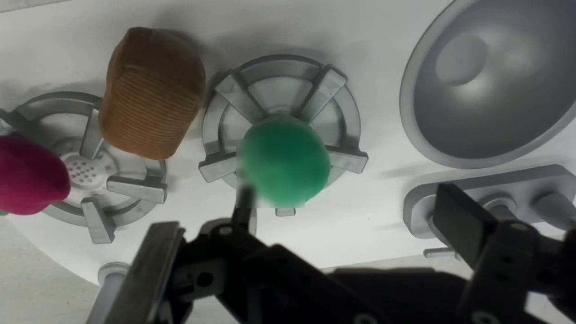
Query: Which of these is closer to the viewer: the sink @ x=455, y=122 or the green sponge @ x=288, y=162?
Result: The green sponge.
Query: Let me know the depth of the brown toy @ x=152, y=94. No need to be exact.
Result: Around 19 centimetres.
Query: please estimate depth for the burner @ x=324, y=92
No need to be exact.
Result: Around 24 centimetres.
Query: How far would I have to move to get from the sink @ x=455, y=122 to the brown toy @ x=152, y=94 in a straight line? No need to be exact.
Result: Around 24 centimetres.
Query: Confirm or deny: the green sponge @ x=288, y=162 is wider than 2 centimetres.
Result: Yes.
